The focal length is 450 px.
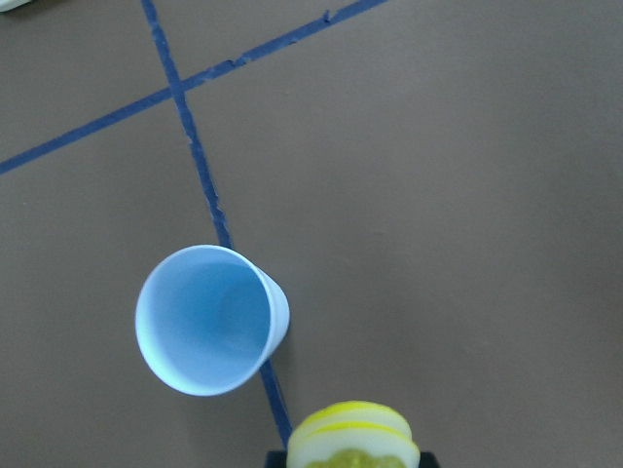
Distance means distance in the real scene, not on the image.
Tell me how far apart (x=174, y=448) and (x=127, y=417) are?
4.2 centimetres

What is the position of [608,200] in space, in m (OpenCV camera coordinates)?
(0.191, -0.021, 0.289)

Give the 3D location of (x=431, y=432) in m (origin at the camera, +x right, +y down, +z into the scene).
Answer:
(0.076, 0.127, 0.286)

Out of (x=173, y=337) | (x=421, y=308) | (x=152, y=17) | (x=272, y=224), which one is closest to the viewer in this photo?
(x=173, y=337)

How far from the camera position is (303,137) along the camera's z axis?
1.086 ft

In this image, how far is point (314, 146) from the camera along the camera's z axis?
328 mm

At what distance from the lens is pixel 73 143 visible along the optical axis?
364 mm

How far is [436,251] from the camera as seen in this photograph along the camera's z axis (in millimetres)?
303

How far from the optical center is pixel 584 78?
303 millimetres

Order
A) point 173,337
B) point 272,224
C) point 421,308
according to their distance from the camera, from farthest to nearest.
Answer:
point 272,224
point 421,308
point 173,337

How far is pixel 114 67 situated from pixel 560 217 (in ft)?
1.165

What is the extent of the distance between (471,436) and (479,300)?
85mm

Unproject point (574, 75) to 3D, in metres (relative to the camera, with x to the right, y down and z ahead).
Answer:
(0.177, -0.106, 0.304)

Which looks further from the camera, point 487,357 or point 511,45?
point 511,45

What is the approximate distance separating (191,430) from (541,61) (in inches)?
13.83

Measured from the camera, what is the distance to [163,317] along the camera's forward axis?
0.859 ft

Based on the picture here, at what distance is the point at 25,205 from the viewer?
1.193 feet

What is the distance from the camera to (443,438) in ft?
0.934

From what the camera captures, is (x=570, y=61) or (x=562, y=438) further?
(x=570, y=61)

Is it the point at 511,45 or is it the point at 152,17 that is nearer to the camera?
the point at 511,45

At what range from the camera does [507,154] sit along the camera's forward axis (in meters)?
0.304

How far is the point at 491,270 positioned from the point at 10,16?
1.486 ft

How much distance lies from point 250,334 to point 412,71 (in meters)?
0.219
